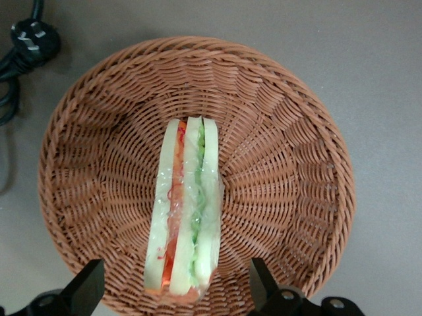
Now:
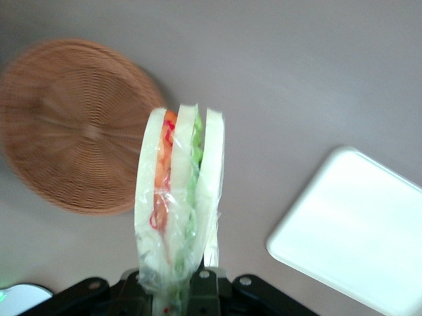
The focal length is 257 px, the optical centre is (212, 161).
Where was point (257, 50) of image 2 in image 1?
out of view
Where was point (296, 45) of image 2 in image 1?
out of view
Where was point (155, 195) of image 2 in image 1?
moved
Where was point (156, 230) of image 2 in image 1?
moved
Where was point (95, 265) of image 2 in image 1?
out of view
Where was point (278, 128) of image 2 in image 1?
out of view
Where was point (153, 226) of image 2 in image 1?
moved
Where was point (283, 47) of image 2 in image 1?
out of view
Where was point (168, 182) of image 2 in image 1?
moved
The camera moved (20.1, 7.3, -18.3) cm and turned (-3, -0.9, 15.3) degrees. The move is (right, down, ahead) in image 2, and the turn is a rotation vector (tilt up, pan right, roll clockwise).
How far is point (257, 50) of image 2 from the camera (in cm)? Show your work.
Match in image 1: out of view, so can't triangulate
Depth by eye ≈ 41.8 cm
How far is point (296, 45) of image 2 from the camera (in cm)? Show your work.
Match in image 1: out of view, so can't triangulate
Depth by eye ≈ 41.3 cm
